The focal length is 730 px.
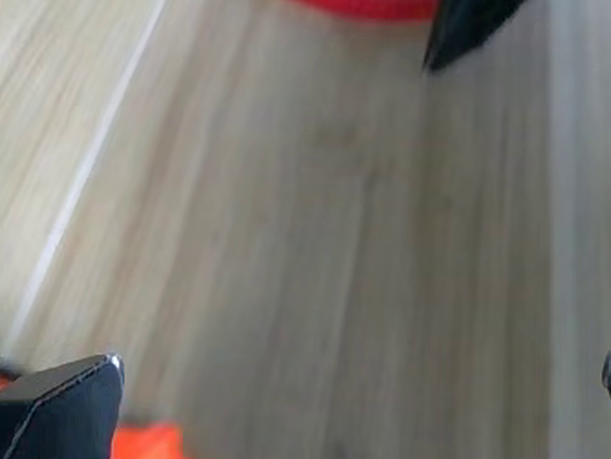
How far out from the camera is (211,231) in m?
0.201

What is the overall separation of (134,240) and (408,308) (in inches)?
3.00

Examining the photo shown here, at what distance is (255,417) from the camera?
0.170 m

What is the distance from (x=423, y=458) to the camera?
6.67 inches

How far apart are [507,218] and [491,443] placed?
72mm

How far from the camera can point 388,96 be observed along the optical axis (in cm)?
24.0

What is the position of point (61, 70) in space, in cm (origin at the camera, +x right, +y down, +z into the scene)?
(-7.6, -4.9, 22.9)

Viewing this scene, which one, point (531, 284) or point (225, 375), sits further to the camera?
point (531, 284)

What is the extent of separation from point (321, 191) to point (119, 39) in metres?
0.086

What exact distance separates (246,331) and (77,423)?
3.91 inches

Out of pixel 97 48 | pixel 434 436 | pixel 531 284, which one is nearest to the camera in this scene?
pixel 434 436

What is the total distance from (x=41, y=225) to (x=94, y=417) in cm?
11.6

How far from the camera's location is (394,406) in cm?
17.6

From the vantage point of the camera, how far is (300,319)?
0.188m

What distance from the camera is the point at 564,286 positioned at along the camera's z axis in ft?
0.674

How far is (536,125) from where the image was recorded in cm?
24.2

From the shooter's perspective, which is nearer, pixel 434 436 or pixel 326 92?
pixel 434 436

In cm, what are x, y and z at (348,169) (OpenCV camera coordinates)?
(1.3, -1.7, 22.0)

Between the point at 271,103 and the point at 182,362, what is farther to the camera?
the point at 271,103

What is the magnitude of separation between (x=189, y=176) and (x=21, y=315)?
0.062 m

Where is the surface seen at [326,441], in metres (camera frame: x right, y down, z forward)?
(0.005, 0.051, 0.169)

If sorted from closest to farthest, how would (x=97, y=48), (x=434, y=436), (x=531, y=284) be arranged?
1. (x=434, y=436)
2. (x=531, y=284)
3. (x=97, y=48)

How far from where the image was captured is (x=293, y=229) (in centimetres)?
20.5
